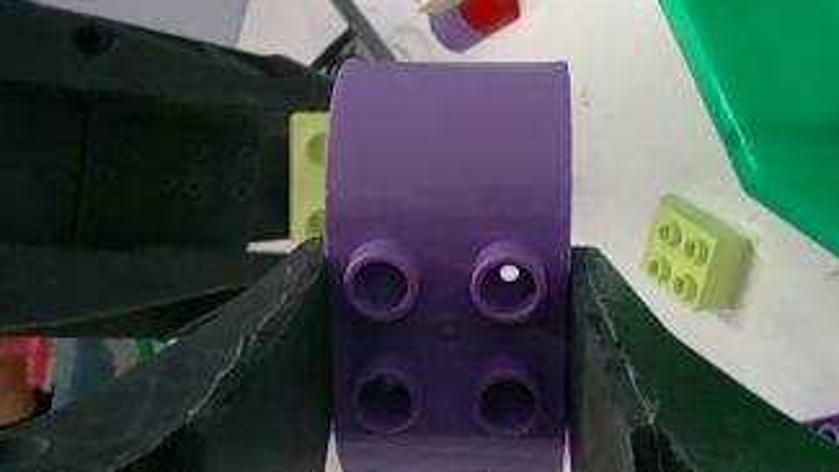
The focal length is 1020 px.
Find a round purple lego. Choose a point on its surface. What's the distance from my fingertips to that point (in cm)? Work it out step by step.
Where the fingertips would meet: at (453, 260), depth ≈ 14.9 cm
Round purple lego: at (447, 282), depth ≈ 13.3 cm
Ahead = object depth − fingertip depth = 13.3 − 14.9 = -1.6 cm
Right of the fingertips ≈ 0.0 cm
Down from the fingertips ≈ 0.1 cm
Straight-line distance = √(ahead² + right² + down²) = √((-1.6)² + 0.0² + 0.1²) = 1.6 cm
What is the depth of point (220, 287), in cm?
23.3
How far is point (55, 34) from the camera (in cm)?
22.9
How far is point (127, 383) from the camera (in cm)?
9.1
